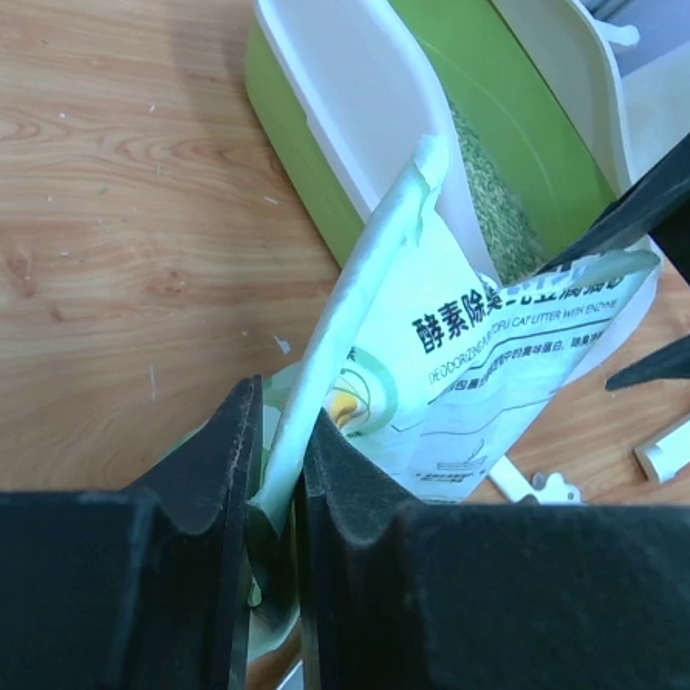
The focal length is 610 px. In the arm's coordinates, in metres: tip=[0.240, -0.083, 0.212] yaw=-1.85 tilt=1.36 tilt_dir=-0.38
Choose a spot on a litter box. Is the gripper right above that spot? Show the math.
Litter box: pixel (361, 36)
Spot straight below the gripper: (277, 399)
Gap right in the image ≈ 0.081 m
Gap up in the image ≈ 0.259 m
Image right, in the arm's axes = (cos(yaw), sin(yaw)) = (cos(-1.85), sin(-1.85)) = (-0.276, -0.961)
Image up, in the arm's axes = (-sin(yaw), cos(yaw)) = (0.961, -0.276)
Move = gap right × image right + gap up × image up = 0.081 × (-0.276, -0.961) + 0.259 × (0.961, -0.276) = (0.227, -0.149) m
Target = tip + move = (0.240, -0.083) + (0.227, -0.149) = (0.467, -0.232) m
Length of the move = √(0.227² + (-0.149)²) = 0.272 m
Lined up (within 0.02 m)? 0.272 ≥ 0.02, so no
